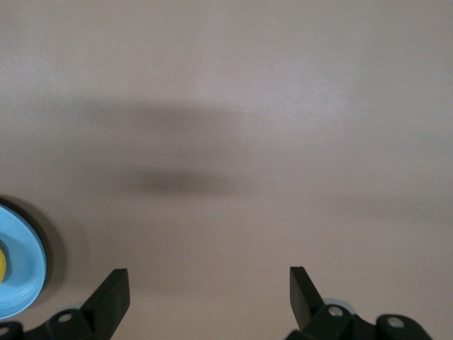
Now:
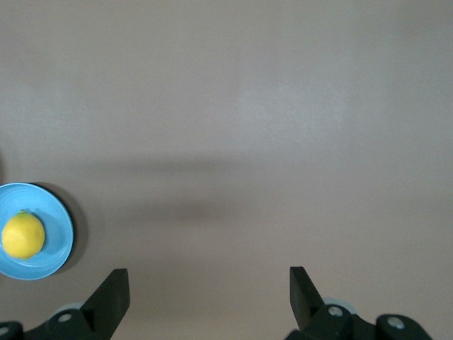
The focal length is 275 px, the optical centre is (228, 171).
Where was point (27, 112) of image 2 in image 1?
out of view
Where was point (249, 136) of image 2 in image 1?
[293, 164]
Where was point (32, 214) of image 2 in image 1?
out of view
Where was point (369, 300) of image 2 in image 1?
out of view
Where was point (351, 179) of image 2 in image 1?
[412, 230]
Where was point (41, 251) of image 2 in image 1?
[4, 282]
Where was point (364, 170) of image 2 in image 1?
[430, 221]
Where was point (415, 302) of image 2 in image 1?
out of view
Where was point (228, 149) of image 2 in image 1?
[264, 179]
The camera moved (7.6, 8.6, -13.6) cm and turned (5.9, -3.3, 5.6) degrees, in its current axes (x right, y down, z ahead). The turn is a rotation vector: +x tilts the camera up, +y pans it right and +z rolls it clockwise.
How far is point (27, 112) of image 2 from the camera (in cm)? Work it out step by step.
In image 1: out of view, so can't triangulate
Depth ≈ 53.3 cm
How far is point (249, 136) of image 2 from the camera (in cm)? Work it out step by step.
In image 1: (293, 164)
Lens distortion: small
With the camera's turn undone = (293, 164) rotated by (-5.9, 3.3, -5.6) degrees = (310, 185)
Parallax in x = 310 - 249 = 61 px
Pixels from centre = 310 - 228 = 82 px
Depth = (focal length * move right - pixels from centre * move ahead) / parallax = (275 * 7.6 - 82 * (-13.6)) / 61 = (2090 - (-1115.2)) / 61 = 3205.2 / 61 = 52.5 cm
